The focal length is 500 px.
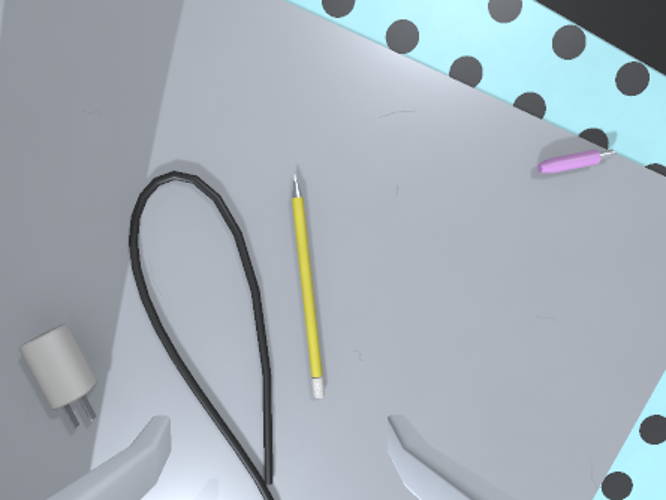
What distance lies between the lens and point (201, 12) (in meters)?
0.305

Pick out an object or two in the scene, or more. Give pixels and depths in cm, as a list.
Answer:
- plug (60,370): 29.0 cm
- pen (307,291): 32.5 cm

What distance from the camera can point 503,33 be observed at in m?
0.330

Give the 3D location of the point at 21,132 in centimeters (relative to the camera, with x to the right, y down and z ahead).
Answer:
(-20.4, -7.7, 29.9)

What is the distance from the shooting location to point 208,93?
31.1 cm

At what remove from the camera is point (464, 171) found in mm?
336

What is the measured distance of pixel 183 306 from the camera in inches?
12.75

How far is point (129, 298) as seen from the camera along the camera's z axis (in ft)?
1.047

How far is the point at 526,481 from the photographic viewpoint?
365 millimetres

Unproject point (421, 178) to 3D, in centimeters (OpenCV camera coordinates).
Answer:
(5.4, -4.6, 33.3)

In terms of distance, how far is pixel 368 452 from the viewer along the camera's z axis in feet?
1.148
